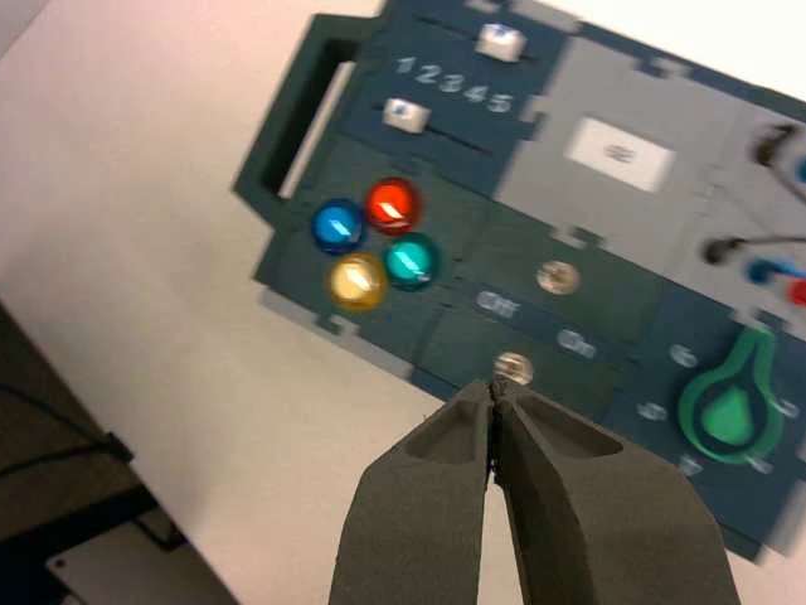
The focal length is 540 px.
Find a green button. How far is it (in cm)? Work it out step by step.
Location: (411, 261)
Edge pixels: (402, 237), (419, 286)
Size in pixels = √((419 − 402)² + (286 − 237)²) = 52 px
Physical size ≈ 2.8 cm
Depth = focal length × physical size ÷ size in pixels = 540 × 2.8 ÷ 52 = 29.1 cm
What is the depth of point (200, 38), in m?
0.43
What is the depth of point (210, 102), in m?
0.42
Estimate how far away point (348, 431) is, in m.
0.39
